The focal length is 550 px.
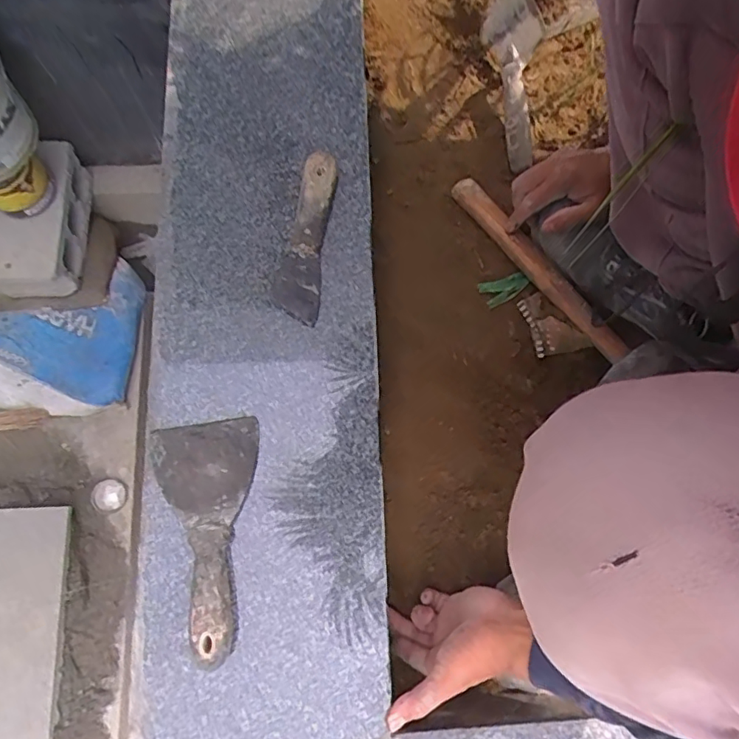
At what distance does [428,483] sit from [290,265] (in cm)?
27.0

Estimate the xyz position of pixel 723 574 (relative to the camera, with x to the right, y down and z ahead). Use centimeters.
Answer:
(10.4, 6.0, 16.0)

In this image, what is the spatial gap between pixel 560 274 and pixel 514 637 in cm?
38.0

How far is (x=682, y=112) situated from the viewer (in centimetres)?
32.2

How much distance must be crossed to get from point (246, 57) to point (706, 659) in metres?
0.652

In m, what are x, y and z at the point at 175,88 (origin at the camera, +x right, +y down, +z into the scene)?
(-0.208, -0.300, 0.584)

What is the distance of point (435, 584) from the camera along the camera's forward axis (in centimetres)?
55.7

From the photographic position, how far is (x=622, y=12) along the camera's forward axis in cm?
30.6

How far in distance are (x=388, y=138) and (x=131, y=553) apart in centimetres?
126.5

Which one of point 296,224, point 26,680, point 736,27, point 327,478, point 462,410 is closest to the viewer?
point 736,27

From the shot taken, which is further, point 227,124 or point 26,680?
point 26,680

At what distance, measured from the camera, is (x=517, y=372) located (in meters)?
0.606

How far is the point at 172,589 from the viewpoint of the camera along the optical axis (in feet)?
1.529

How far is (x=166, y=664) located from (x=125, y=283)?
1357 mm

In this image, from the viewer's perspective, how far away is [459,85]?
72.0cm

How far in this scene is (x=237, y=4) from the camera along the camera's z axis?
2.035 ft

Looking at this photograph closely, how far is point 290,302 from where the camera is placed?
526 mm

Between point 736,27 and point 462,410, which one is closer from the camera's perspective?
point 736,27

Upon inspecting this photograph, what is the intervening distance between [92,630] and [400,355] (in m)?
1.258

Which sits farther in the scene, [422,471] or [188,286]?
[422,471]

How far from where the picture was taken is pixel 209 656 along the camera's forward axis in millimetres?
433

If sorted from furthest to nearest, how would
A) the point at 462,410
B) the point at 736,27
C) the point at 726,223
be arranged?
the point at 462,410 → the point at 726,223 → the point at 736,27

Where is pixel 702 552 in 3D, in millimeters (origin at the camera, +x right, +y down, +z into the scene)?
(99, 54, 162)
